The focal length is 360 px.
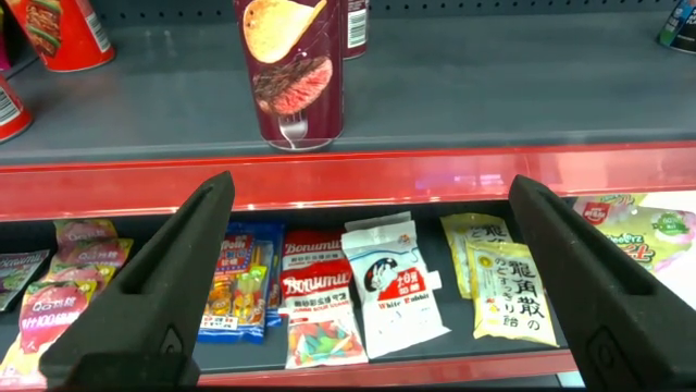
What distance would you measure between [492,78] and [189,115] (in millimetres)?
285

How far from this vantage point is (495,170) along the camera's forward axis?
267mm

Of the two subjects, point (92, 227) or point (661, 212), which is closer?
point (661, 212)

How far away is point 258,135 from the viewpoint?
27.6 cm

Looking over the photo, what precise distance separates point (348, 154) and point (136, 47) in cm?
32.8

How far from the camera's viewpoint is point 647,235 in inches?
20.88

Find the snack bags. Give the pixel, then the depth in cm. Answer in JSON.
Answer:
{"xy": [398, 299], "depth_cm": 60.0}

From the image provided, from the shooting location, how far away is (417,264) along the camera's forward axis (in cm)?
63.2

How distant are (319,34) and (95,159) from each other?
192mm

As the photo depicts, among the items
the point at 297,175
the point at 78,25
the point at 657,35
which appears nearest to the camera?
the point at 297,175

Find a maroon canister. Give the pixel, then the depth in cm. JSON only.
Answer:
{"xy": [293, 71], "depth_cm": 22.0}

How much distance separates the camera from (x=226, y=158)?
0.860 feet

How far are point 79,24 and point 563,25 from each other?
0.56 meters

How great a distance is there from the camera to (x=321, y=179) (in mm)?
264

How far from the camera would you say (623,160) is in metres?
0.27

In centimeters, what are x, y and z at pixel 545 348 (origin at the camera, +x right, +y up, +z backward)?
(32.9, -23.7, -57.2)

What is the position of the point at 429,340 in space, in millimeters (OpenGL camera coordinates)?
(142, -225, -581)

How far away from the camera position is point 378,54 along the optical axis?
0.39m

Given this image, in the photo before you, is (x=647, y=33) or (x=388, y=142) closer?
(x=388, y=142)
